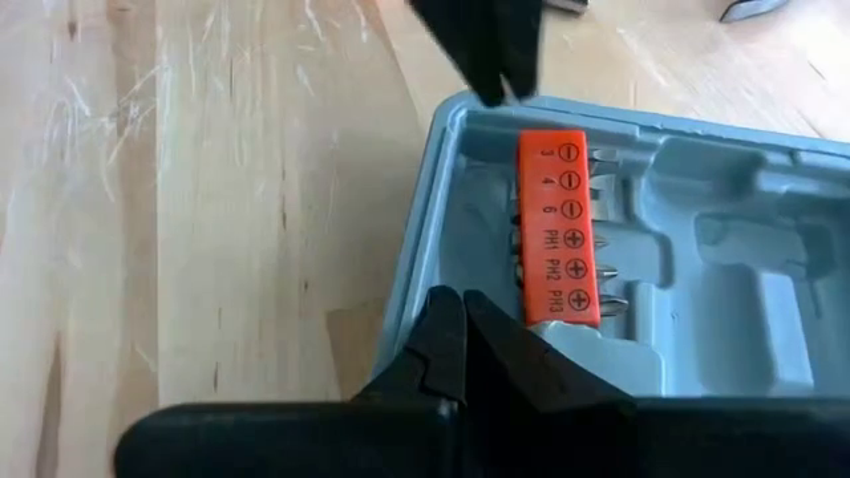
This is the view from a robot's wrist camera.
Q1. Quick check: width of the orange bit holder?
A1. Around 2.0 cm.

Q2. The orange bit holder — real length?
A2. Around 5.4 cm.

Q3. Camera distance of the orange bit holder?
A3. Around 11.6 cm.

